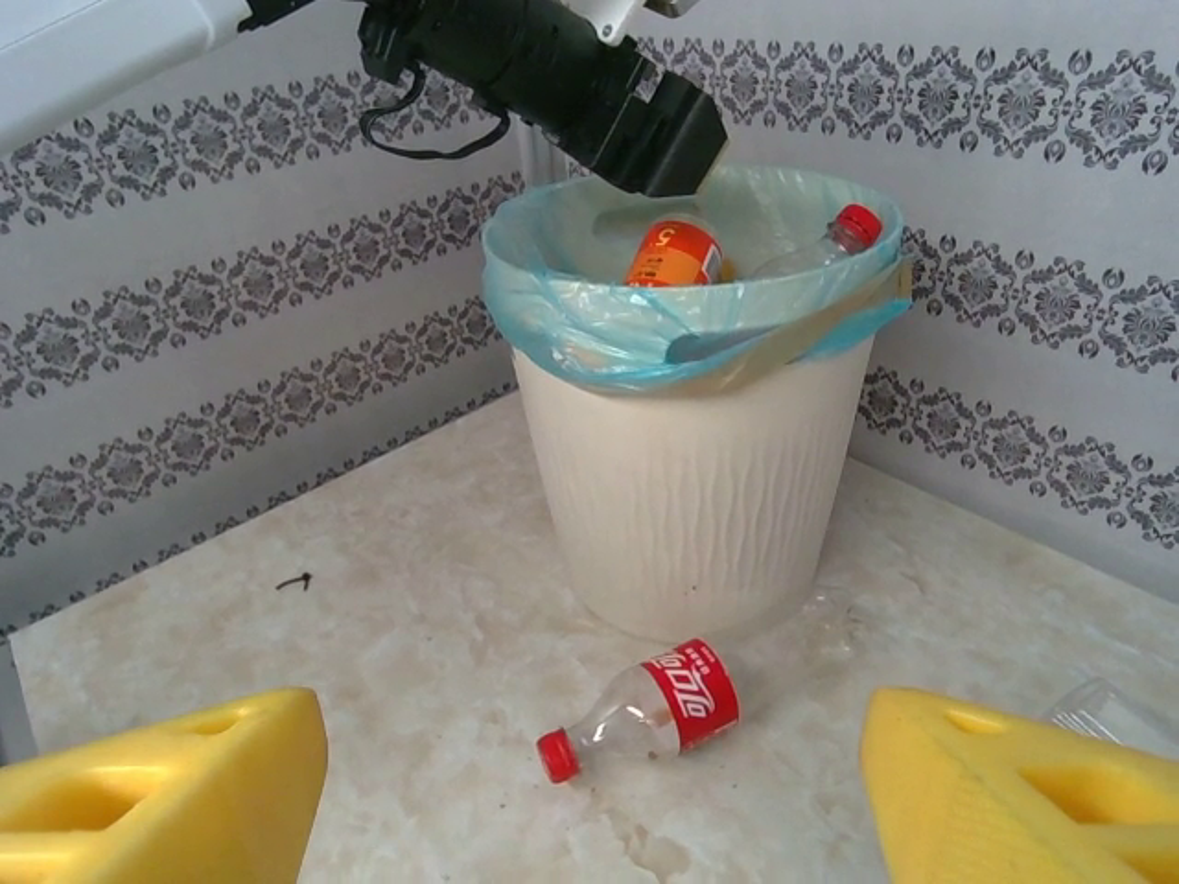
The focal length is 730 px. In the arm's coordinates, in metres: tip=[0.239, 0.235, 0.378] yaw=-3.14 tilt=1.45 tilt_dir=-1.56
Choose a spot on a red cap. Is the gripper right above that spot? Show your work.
Red cap: pixel (555, 746)
Going straight down, the gripper lands: below the image
Offset right in the image ≈ -0.047 m
Offset up in the image ≈ 0.216 m
Image right, in the arm's axes = (cos(yaw), sin(yaw)) = (cos(-3.14), sin(-3.14)) = (-1.000, -0.002)
Image up, in the arm's axes = (-sin(yaw), cos(yaw)) = (0.002, -1.000)
Move = offset right * image right + offset up * image up = -0.047 * (-1.000, -0.002) + 0.216 * (0.002, -1.000) = (0.047, -0.216) m
Target = tip + move = (0.239, 0.235) + (0.047, -0.216) = (0.286, 0.019) m
Distance to move = sqrt(0.047^2 + (-0.216)^2) = 0.221 m
Lined up (within 0.02 m)? 0.221 >= 0.02, so no
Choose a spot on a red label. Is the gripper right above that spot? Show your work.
Red label: pixel (689, 673)
Going straight down, the gripper lands: below the image
Offset right in the image ≈ 0.040 m
Offset up in the image ≈ 0.253 m
Image right, in the arm's axes = (cos(yaw), sin(yaw)) = (cos(-3.14), sin(-3.14)) = (-1.000, -0.002)
Image up, in the arm's axes = (-sin(yaw), cos(yaw)) = (0.002, -1.000)
Move = offset right * image right + offset up * image up = 0.040 * (-1.000, -0.002) + 0.253 * (0.002, -1.000) = (-0.039, -0.253) m
Target = tip + move = (0.239, 0.235) + (-0.039, -0.253) = (0.200, -0.018) m
Distance to move = sqrt((-0.039)^2 + (-0.253)^2) = 0.256 m
Lined up (within 0.02 m)? 0.256 >= 0.02, so no
